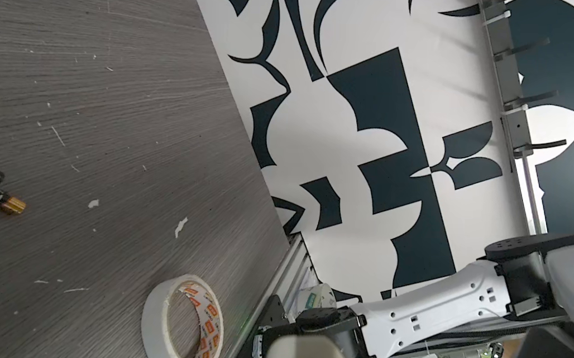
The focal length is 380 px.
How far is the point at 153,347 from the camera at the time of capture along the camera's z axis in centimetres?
32.9

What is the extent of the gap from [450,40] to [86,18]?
0.523 metres

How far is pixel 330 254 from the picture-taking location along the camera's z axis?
2.527ft

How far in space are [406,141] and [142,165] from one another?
1.512ft

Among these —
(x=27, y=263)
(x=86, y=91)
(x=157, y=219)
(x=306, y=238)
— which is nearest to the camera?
(x=27, y=263)

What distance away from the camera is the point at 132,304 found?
1.107 feet

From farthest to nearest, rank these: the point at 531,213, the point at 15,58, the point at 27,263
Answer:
1. the point at 531,213
2. the point at 15,58
3. the point at 27,263

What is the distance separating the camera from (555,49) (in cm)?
58.5

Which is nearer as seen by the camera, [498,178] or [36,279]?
[36,279]

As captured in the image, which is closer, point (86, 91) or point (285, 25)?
point (86, 91)

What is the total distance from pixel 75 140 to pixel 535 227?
2.285ft

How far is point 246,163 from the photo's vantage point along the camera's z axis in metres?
0.647

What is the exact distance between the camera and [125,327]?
0.324 metres

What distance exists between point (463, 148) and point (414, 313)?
1.140ft

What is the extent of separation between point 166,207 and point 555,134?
624 millimetres

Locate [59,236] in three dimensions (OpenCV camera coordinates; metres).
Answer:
(-0.171, 0.042, 0.298)

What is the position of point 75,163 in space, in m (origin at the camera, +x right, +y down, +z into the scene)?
(-0.175, -0.010, 0.334)

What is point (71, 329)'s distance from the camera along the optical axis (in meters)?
0.282

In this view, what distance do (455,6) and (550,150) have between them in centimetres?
28.0

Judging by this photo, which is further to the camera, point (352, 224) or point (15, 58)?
point (352, 224)

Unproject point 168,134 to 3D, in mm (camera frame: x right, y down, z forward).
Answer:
(-138, -48, 469)

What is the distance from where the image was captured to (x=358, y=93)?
2.242 feet

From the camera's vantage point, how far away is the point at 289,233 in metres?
0.783
